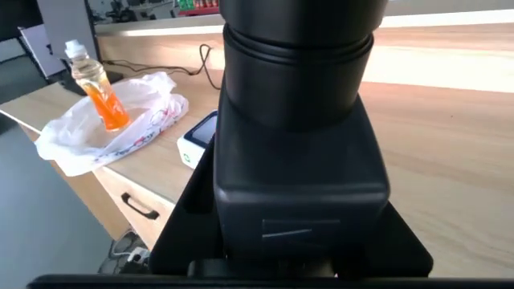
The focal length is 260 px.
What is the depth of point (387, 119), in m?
0.480
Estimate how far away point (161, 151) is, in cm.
55.5
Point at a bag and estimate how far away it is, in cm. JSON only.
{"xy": [75, 143], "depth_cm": 58.3}
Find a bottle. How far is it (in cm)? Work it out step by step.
Pixel: (88, 72)
Edges: (85, 91), (106, 77)
Span in pixels = sqrt((106 - 85)^2 + (91 - 77)^2) = 25 px
Real span ≈ 5.5 cm
Distance = focal length * real span / span in pixels = 260 * 5.5 / 25 = 57.2 cm
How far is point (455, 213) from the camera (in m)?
0.310
